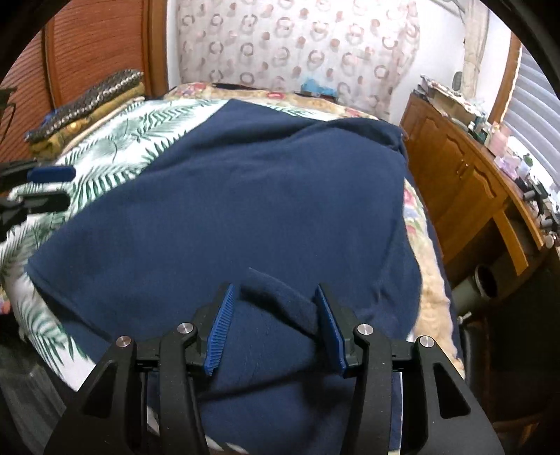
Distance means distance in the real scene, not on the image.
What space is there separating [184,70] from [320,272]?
2.50 meters

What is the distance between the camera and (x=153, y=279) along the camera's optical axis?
0.388 feet

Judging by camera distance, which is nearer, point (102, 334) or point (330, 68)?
point (102, 334)

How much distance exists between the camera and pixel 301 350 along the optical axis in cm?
9.6

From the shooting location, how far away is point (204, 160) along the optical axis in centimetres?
19.2

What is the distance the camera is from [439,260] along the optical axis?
1.702ft

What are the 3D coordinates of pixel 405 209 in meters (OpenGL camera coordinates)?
(0.442, 0.077, -0.630)

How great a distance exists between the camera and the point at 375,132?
0.22 meters

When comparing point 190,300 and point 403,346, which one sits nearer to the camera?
point 403,346

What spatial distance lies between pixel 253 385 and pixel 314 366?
0.104 ft

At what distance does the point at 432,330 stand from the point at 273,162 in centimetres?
51.3

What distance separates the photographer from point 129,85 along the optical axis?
0.33m

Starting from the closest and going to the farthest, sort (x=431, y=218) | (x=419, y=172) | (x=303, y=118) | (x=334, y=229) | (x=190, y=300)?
(x=190, y=300) < (x=334, y=229) < (x=303, y=118) < (x=431, y=218) < (x=419, y=172)

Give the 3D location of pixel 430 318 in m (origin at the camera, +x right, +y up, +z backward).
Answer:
(0.378, -0.210, -0.391)

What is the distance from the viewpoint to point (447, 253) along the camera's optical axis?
3.159 feet

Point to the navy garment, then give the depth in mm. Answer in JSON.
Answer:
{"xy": [245, 196], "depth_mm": 162}

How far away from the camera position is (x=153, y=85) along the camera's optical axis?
3.356 feet

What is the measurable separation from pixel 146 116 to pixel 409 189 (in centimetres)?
88.1
